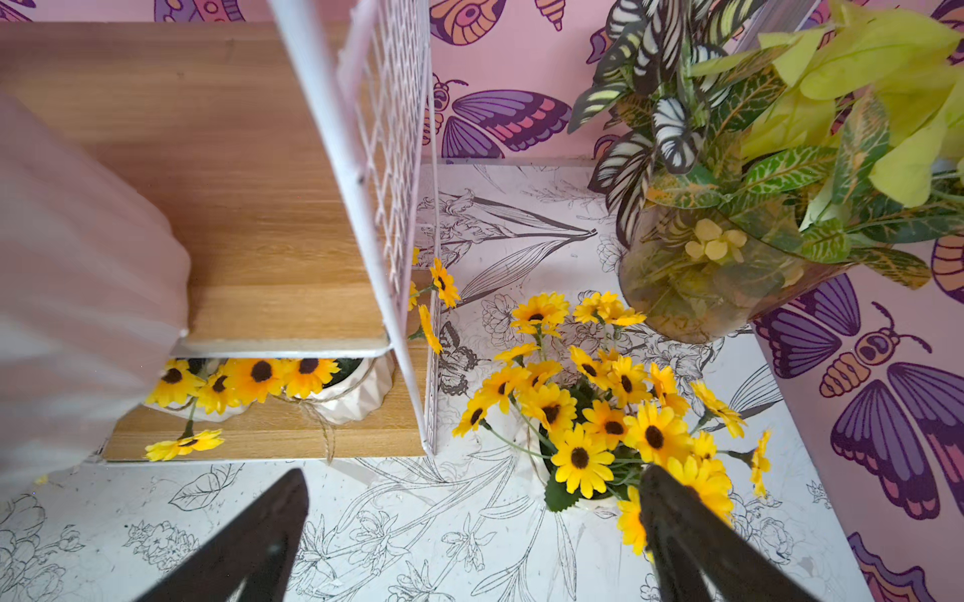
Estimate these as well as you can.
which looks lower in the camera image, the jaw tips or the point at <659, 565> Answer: The point at <659, 565>
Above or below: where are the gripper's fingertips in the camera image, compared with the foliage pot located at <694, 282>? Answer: Below
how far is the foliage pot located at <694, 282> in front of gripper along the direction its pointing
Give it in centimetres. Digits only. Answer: 23.7
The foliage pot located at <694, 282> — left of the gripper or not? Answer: Nope
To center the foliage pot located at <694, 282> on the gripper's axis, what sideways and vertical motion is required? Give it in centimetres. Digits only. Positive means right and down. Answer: (21.1, 4.8)
